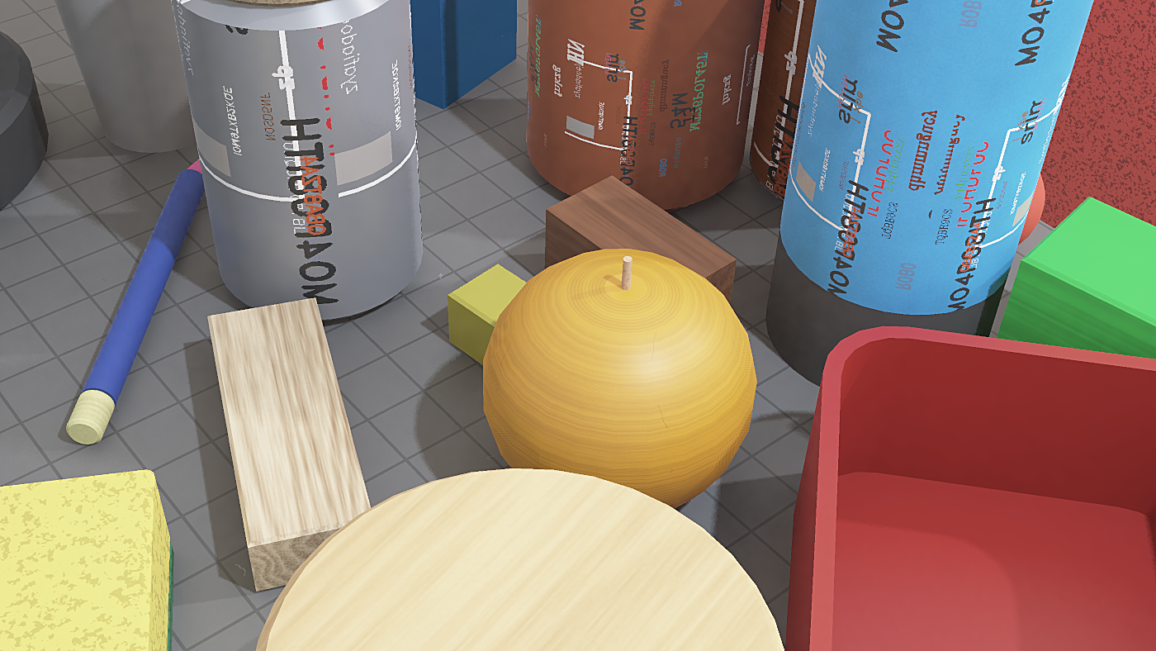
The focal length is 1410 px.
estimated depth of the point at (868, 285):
43.5 centimeters
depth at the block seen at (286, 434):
41.6 centimeters
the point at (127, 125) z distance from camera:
54.8 centimeters
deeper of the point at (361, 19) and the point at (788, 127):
the point at (788, 127)
